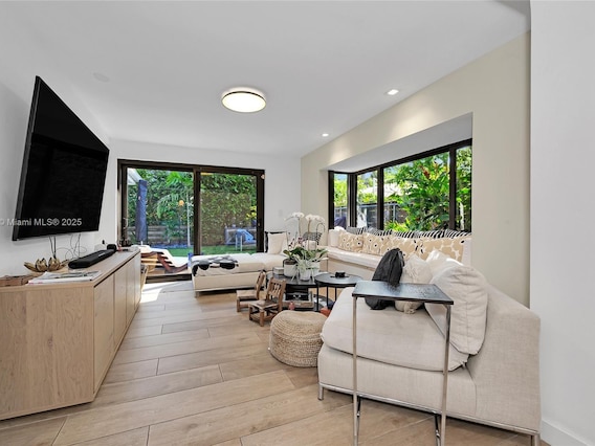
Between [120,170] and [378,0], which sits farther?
[120,170]

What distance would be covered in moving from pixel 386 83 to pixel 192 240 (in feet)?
13.8

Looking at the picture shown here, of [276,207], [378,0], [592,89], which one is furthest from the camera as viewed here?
[276,207]

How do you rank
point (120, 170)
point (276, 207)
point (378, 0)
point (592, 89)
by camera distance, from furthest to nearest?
point (276, 207), point (120, 170), point (378, 0), point (592, 89)

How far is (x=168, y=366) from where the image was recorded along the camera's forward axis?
1.98 m

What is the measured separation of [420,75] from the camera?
8.67 ft

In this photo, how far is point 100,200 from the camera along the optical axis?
2.81 metres

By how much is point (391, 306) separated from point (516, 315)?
25.5 inches

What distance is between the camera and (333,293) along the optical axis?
406 centimetres

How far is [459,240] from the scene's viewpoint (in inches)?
119

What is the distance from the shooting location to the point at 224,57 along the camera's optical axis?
7.30ft

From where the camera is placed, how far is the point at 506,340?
4.64 feet

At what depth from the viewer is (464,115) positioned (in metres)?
2.56

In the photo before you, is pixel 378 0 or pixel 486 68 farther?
pixel 486 68

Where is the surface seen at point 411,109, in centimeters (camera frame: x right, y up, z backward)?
(126, 127, -306)

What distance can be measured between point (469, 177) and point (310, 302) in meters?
2.43

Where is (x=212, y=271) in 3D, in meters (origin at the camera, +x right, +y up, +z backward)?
(-1.31, -0.74, -3.97)

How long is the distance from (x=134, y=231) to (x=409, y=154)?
4.87m

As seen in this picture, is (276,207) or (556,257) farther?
(276,207)

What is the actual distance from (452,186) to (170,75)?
11.5 ft

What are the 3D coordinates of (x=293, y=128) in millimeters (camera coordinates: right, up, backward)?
(-72, 1454, -4073)

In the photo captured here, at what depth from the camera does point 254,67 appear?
240 centimetres

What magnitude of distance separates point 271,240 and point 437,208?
2869mm
